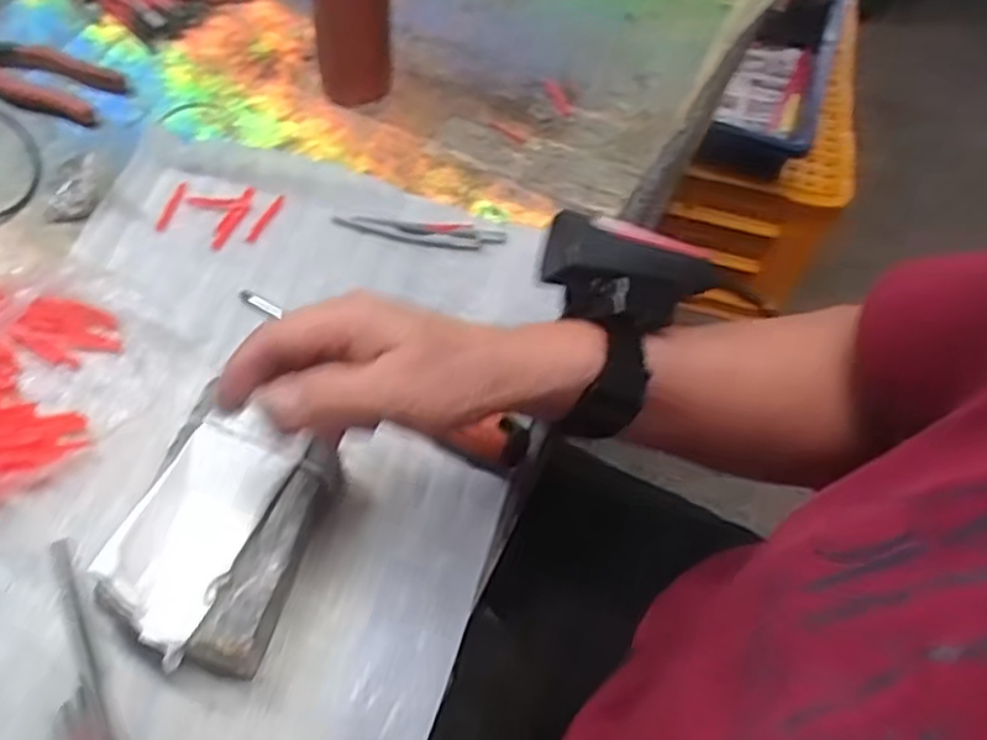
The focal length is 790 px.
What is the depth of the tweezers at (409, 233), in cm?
53.0
